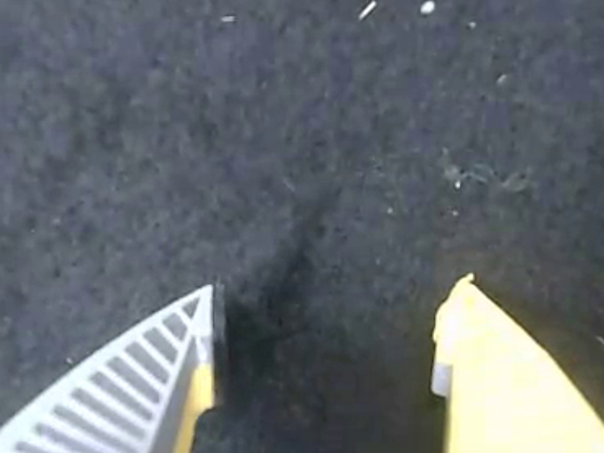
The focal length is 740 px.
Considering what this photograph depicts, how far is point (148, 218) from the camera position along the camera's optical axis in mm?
126

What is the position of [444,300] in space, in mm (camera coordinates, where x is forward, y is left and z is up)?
(127, -24, -12)

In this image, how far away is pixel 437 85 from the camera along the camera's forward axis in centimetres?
12.1

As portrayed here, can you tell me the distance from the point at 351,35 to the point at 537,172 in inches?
1.48

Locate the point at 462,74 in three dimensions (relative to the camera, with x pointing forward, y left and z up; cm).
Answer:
(12.1, -2.6, 2.5)

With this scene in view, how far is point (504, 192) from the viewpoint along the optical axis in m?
0.12

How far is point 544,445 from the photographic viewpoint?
91 millimetres

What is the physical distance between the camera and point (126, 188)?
0.410 feet

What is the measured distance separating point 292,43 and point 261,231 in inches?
1.25

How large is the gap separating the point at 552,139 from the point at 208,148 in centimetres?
5.6

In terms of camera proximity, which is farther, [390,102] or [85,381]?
[390,102]

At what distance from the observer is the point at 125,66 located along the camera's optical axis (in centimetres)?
12.2

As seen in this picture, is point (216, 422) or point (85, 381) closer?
point (85, 381)

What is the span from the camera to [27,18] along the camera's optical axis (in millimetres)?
121

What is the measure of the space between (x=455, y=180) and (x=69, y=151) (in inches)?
2.56

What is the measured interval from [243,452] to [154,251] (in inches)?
1.53

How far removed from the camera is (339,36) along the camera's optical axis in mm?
120

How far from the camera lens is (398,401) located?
13.0cm

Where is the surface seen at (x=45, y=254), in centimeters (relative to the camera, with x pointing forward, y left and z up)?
(12.7, 4.5, -0.5)
